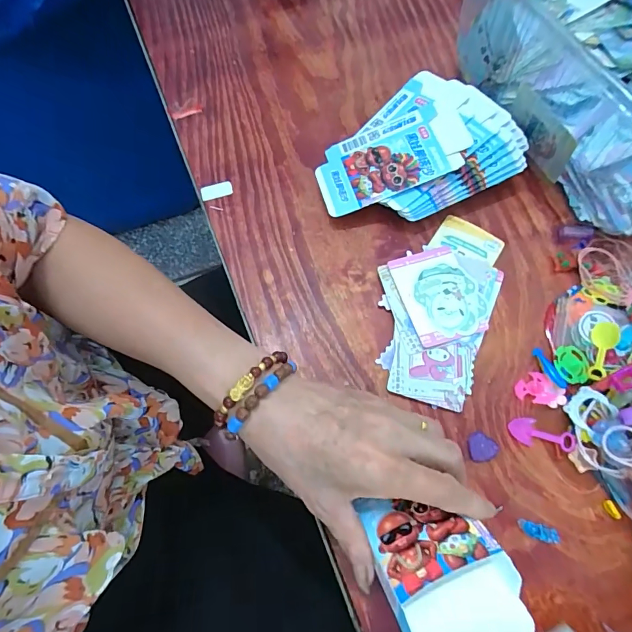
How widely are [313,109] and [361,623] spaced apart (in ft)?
1.615

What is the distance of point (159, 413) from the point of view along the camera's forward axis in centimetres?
35.1

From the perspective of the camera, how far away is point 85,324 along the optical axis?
0.288 m

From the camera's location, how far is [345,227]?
0.407 meters

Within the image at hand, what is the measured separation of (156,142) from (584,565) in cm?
81.0

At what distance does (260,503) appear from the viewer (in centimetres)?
46.5

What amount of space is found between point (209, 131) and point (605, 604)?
21.77 inches

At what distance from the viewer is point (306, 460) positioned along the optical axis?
0.766 ft

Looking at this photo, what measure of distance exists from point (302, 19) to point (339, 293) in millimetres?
415

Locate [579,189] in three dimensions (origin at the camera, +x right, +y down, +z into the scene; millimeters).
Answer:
(250, -120, 384)

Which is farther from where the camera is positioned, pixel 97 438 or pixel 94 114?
pixel 94 114

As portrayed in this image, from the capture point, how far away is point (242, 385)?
243 mm

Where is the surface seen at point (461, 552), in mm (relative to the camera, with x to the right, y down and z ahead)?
(81, 131, 224)

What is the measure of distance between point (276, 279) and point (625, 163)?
34.8 cm

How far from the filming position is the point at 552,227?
0.405 metres

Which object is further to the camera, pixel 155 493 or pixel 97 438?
pixel 155 493

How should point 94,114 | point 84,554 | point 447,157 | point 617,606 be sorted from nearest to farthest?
point 84,554 → point 617,606 → point 447,157 → point 94,114

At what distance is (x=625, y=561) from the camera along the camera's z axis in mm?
292

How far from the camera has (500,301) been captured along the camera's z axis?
37.1 cm

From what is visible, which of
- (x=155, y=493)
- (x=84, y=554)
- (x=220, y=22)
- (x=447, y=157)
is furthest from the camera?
(x=220, y=22)

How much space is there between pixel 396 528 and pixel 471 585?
4.9 cm

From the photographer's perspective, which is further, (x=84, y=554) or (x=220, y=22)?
(x=220, y=22)

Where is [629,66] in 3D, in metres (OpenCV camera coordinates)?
(0.306, -0.245, 0.396)
